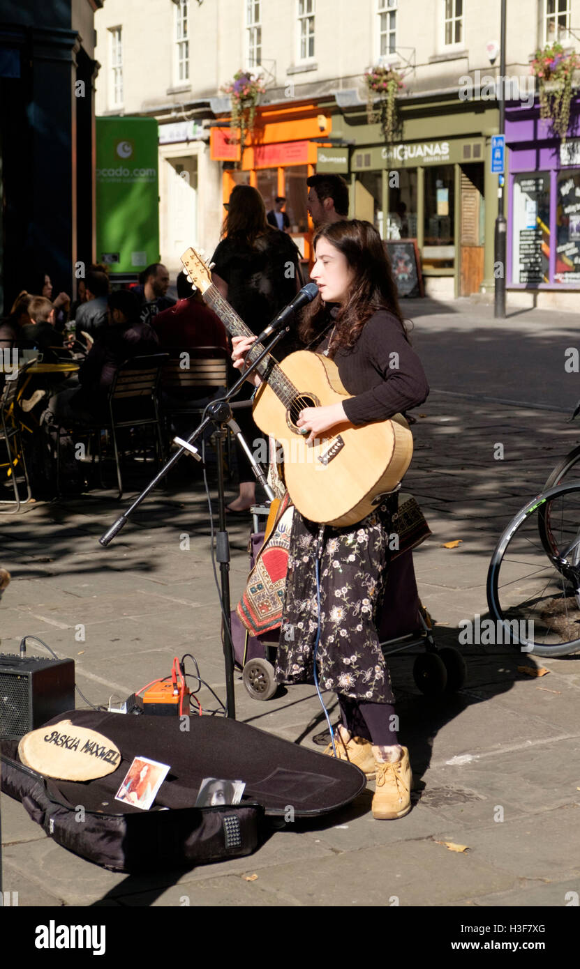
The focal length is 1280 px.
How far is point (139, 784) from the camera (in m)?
3.809
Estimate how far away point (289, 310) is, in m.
4.176
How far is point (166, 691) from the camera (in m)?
4.566
